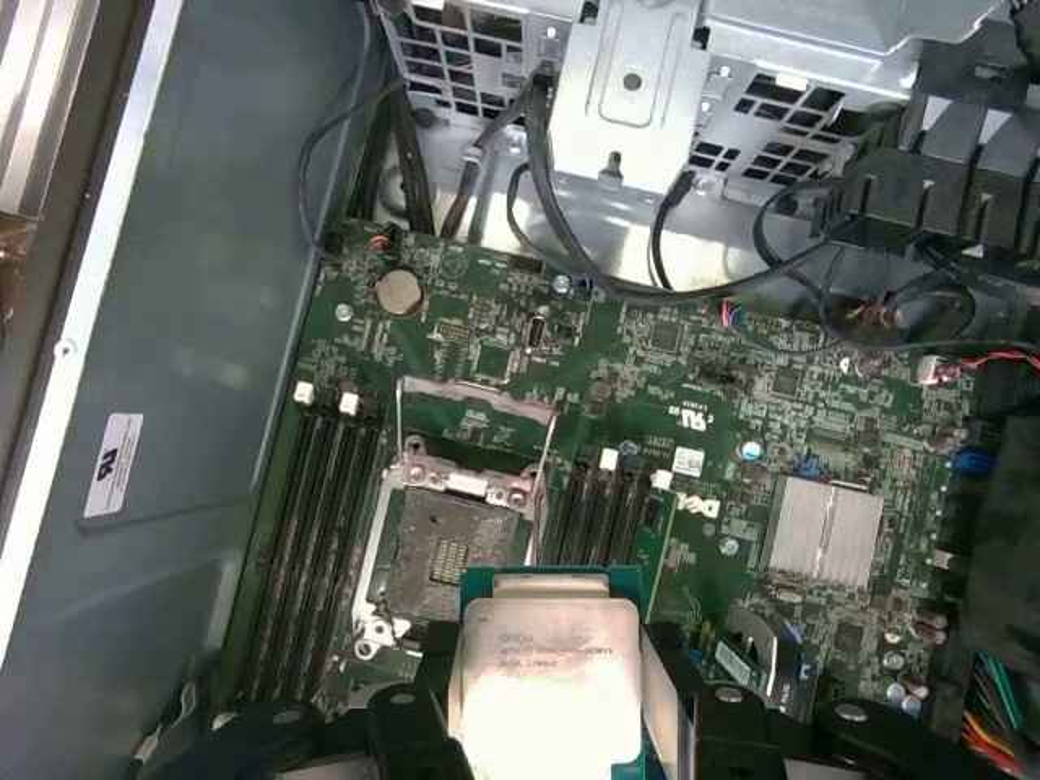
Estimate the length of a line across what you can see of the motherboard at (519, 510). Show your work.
Actual span ≈ 31.1 cm
Opposite edges: (271, 455), (945, 606)
Apparent span = √((945 − 271)² + (606 − 455)²) = 691 px
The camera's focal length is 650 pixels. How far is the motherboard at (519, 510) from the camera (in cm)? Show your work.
Depth = focal length × actual span ÷ apparent span = 650 × 31.1 ÷ 691 = 29.3 cm
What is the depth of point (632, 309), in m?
0.296
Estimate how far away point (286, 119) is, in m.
0.239
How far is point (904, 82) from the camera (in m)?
0.219
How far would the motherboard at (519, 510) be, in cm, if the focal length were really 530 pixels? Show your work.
Depth = focal length × actual span ÷ apparent span = 530 × 31.1 ÷ 691 = 23.9 cm
